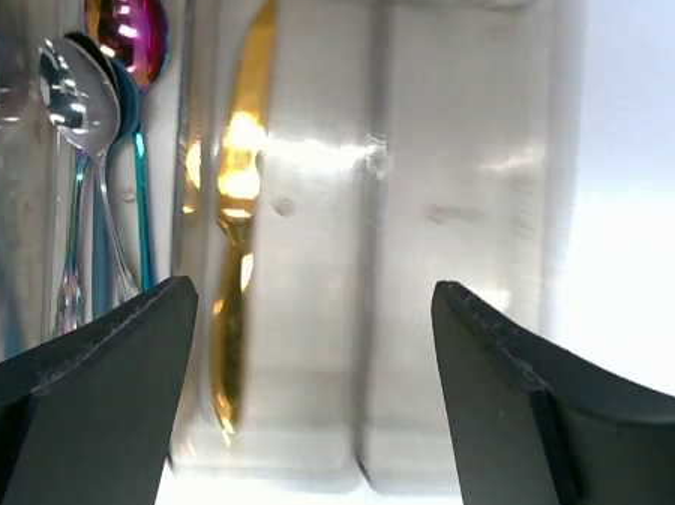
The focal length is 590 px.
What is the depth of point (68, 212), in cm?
29.4
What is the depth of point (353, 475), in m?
0.30
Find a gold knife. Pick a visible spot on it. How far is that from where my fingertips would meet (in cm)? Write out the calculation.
Where the fingertips would meet: at (312, 292), depth ~ 14.9 cm
Gold knife: at (239, 177), depth ~ 30.0 cm
Forward = object depth - fingertip depth = 30.0 - 14.9 = 15.1 cm
Right of the fingertips ~ -4.3 cm
Down from the fingertips ~ -4.1 cm
Distance = sqrt(forward**2 + right**2 + down**2) = sqrt(15.1**2 + (-4.3)**2 + (-4.1)**2) = 16.2 cm
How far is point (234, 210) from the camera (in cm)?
30.0
